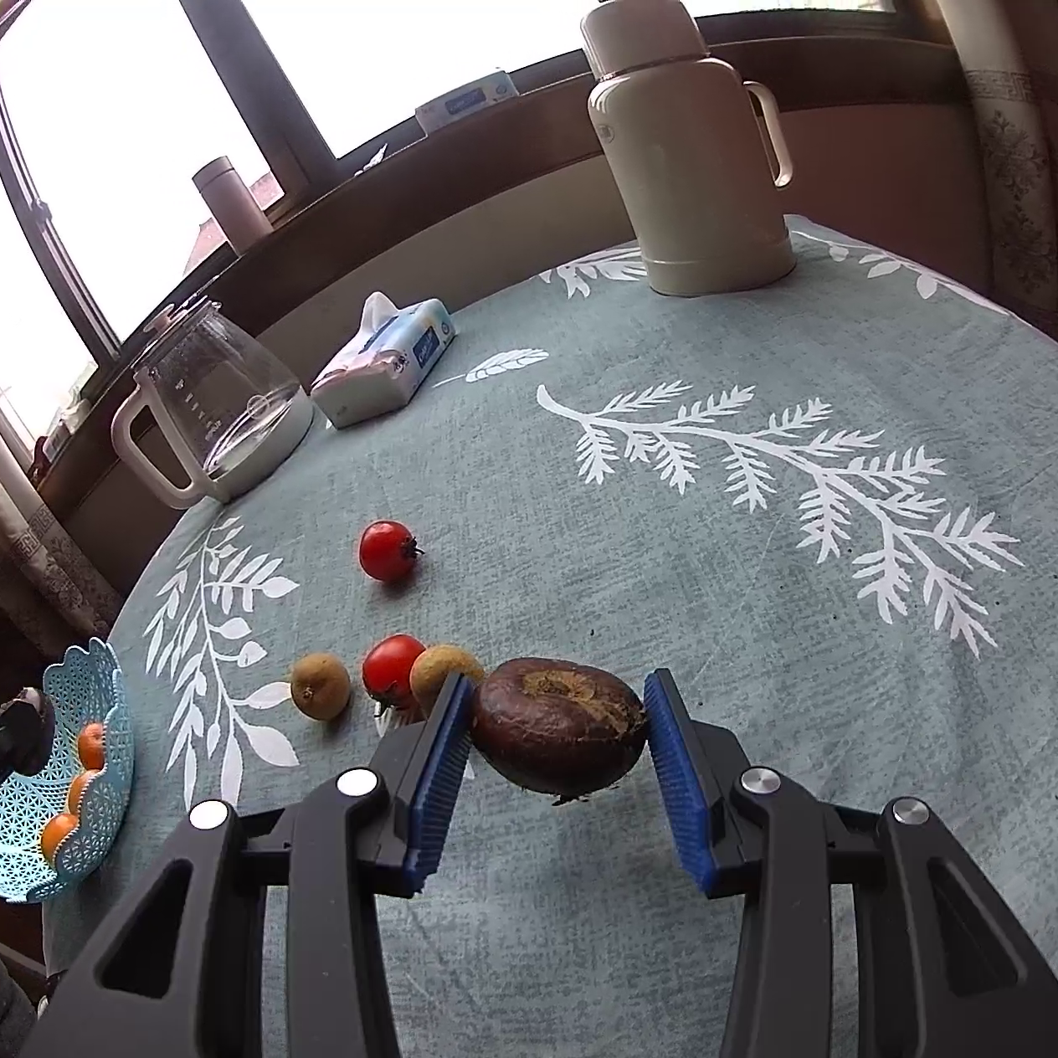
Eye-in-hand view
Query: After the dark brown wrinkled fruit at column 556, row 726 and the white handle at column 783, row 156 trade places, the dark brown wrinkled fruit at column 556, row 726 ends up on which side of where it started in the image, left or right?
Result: right
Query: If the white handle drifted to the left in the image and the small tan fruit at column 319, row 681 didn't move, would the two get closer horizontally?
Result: yes
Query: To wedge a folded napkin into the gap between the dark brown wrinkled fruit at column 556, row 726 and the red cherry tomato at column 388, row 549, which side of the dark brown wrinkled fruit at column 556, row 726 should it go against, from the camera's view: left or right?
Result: left
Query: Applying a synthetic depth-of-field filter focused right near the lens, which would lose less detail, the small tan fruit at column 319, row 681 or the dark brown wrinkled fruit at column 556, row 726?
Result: the dark brown wrinkled fruit
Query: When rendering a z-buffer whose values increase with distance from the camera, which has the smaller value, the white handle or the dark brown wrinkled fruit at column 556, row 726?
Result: the dark brown wrinkled fruit
